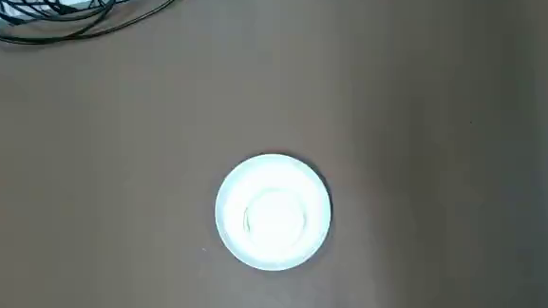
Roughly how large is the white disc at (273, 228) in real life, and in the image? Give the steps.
Physical size ≈ 18.6 cm
Edges: (273, 154), (273, 270)
Apparent size = 270 − 154 = 116 px
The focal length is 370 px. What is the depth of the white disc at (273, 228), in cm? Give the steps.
Depth = focal length × physical size / apparent size = 370 × 18.6 / 116 = 59.3 cm
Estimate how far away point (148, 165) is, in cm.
62.3
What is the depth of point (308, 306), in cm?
60.4
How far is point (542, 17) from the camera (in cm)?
55.5
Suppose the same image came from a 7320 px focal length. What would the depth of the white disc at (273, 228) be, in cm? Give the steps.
Depth = focal length × physical size / apparent size = 7320 × 18.6 / 116 = 1173.7 cm
